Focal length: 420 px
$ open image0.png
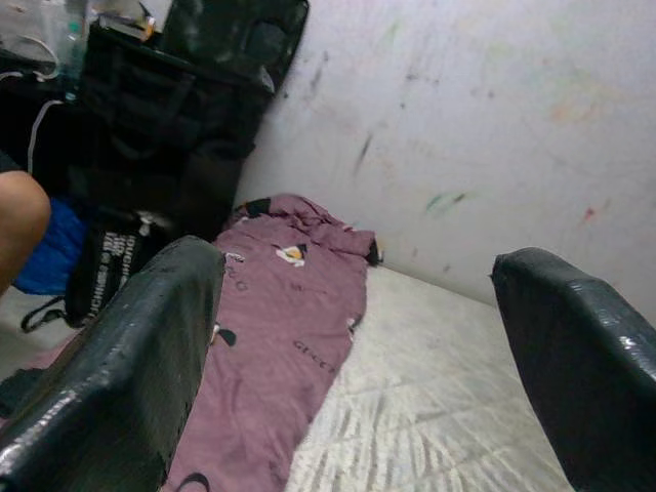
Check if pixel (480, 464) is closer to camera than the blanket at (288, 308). yes
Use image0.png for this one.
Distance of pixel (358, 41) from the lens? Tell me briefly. 1.27 metres.
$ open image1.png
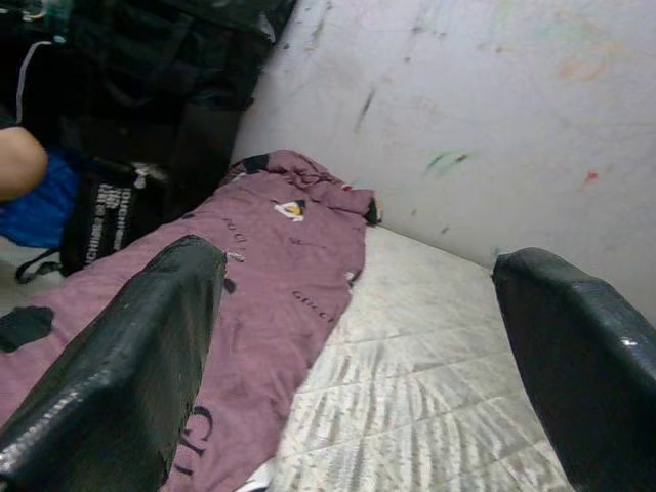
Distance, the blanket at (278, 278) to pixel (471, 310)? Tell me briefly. Around 0.50 metres.
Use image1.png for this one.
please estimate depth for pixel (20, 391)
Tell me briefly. Depth: 0.44 metres.
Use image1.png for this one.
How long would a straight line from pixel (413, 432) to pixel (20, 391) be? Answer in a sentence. It comes to 0.49 metres.
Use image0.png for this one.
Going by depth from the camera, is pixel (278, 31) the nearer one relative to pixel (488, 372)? no
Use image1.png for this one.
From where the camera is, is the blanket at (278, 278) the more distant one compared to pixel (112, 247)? no
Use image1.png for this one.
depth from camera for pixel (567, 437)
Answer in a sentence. It's 0.08 metres away.
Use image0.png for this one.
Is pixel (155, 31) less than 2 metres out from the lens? yes
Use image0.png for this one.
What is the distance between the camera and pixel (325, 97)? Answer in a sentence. It's about 1.33 metres away.
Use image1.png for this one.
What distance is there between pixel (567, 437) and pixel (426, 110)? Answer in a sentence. It's about 1.31 metres.
